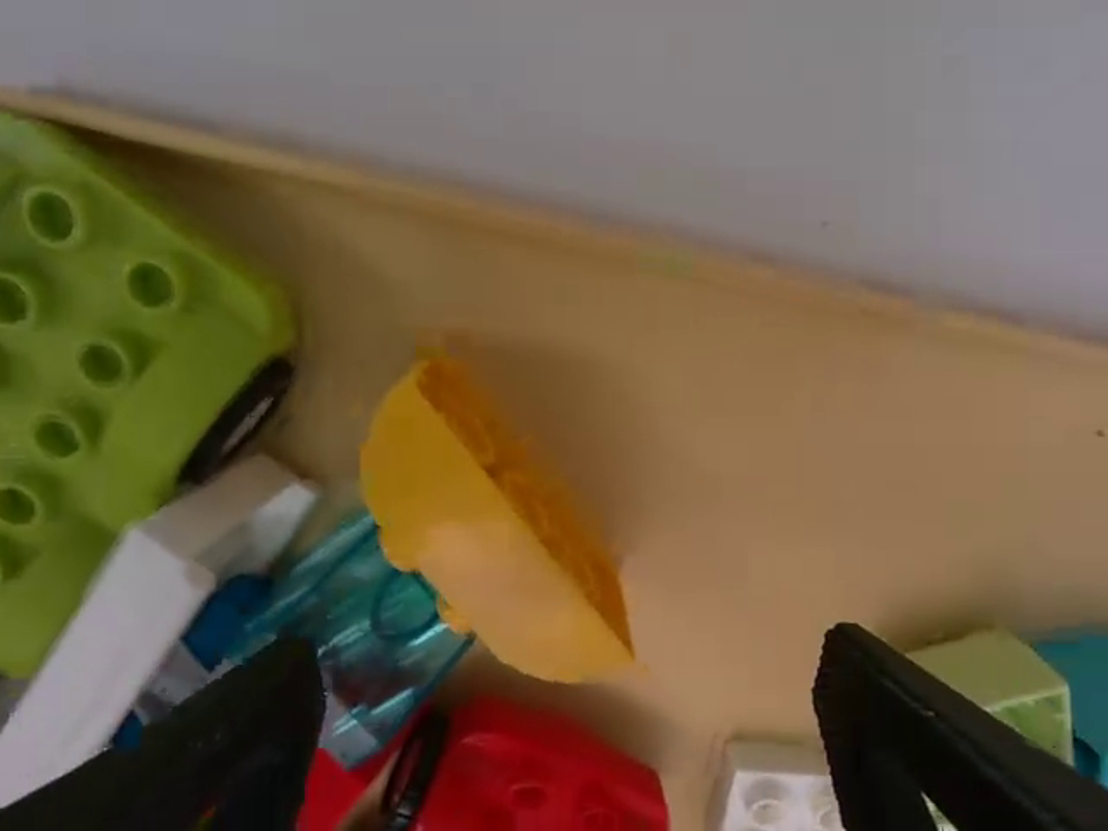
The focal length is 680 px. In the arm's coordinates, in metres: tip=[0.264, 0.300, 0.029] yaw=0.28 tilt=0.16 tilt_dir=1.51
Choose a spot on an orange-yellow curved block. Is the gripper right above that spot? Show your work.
Orange-yellow curved block: at (459, 497)
Where the gripper would land: (564, 581)
Gap right in the picture ≈ -0.017 m
Gap up in the picture ≈ 0.016 m
Picture right, in the arm's axes = (cos(yaw), sin(yaw)) = (cos(0.28), sin(0.28)) = (0.961, 0.276)
Picture up, in the arm's axes = (-sin(yaw), cos(yaw)) = (-0.276, 0.961)
Move = gap right * picture right + gap up * picture up = -0.017 * (0.961, 0.276) + 0.016 * (-0.276, 0.961) = (-0.021, 0.011) m
Goal = tip + move = (0.264, 0.300) + (-0.021, 0.011) = (0.243, 0.311) m
Length of the move = sqrt((-0.021)^2 + 0.011^2) = 0.024 m
Lined up (within 0.02 m)? 0.024 >= 0.02, so no
